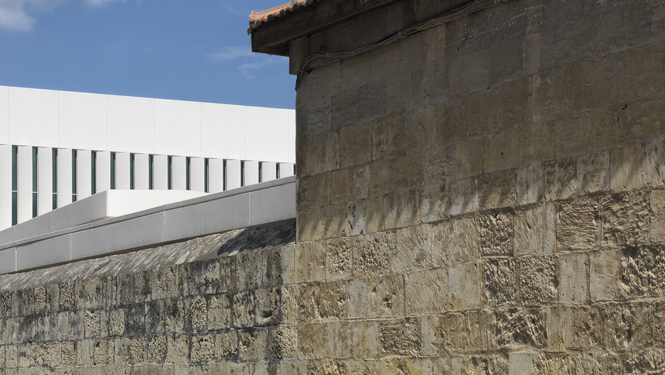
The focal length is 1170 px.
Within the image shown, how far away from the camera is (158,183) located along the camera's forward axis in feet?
168

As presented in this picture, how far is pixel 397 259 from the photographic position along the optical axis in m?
8.66

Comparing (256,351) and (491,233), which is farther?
(256,351)

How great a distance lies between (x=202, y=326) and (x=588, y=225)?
4.59 m

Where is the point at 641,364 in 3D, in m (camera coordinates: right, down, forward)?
(1.81, 1.04, 6.84)

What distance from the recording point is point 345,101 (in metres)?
9.37

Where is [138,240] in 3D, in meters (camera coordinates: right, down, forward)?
(-2.33, 0.63, 14.02)

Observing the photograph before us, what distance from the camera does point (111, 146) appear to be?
166ft

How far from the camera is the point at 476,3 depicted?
8191 millimetres

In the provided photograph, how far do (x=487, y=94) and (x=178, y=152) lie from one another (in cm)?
4444

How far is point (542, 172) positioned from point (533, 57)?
778mm

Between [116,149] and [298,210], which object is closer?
[298,210]

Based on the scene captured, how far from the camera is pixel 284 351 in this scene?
9656mm

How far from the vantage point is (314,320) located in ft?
30.8

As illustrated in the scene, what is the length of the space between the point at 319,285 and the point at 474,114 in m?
2.08

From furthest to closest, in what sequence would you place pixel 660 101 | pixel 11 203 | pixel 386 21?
pixel 11 203
pixel 386 21
pixel 660 101

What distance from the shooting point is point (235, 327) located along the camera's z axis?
10.3 meters

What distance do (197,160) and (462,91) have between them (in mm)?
44187

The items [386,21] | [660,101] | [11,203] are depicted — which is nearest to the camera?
[660,101]

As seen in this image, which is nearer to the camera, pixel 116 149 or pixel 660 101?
pixel 660 101

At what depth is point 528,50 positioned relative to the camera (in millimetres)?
7771

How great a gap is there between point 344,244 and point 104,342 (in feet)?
13.5

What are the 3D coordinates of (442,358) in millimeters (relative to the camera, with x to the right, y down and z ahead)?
(772, 1204, 8209)
